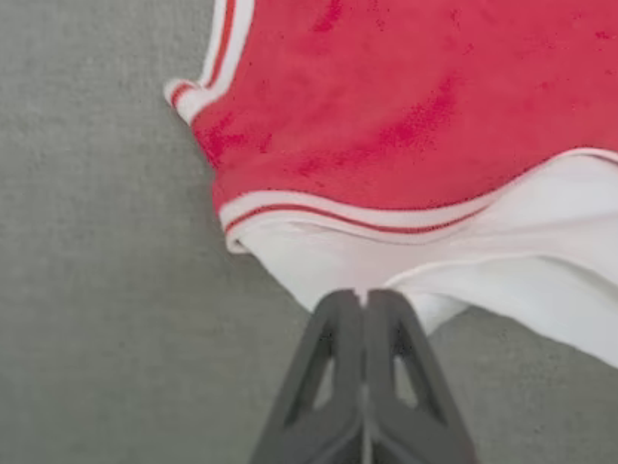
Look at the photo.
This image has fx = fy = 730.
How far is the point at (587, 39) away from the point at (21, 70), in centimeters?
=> ~21.5 cm
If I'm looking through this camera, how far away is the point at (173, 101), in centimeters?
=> ~26.5 cm
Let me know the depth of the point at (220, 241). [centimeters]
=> ~25.6 cm
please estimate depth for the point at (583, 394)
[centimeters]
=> ~24.9 cm
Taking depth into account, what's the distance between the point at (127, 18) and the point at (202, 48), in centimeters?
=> ~3.1 cm
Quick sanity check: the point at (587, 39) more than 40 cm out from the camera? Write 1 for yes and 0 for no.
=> 0
